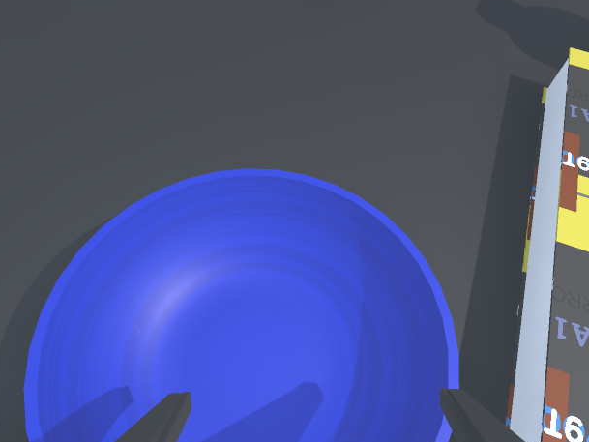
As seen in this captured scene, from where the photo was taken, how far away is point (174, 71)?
232 mm

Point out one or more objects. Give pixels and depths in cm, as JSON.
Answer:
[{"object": "bowl", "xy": [253, 338], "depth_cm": 15.5}]

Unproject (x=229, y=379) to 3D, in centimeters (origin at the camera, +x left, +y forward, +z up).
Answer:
(2.2, 14.7, -5.3)

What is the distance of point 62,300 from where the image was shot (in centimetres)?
12.9

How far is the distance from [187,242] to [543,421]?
0.416ft

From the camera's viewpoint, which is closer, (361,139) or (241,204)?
(241,204)

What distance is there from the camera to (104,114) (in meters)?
0.214

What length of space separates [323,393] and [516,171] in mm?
140

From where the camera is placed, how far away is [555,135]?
0.652 feet

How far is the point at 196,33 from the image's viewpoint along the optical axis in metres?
0.250

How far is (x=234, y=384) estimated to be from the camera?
0.146 metres

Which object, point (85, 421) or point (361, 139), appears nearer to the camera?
point (85, 421)

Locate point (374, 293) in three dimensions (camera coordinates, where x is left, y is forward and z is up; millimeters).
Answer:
(-28, 154, -26)

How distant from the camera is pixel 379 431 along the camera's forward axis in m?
0.131

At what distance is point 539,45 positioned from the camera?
10.21 inches

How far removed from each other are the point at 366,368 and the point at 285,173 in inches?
2.84

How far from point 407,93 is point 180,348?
0.169m

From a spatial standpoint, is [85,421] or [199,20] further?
[199,20]
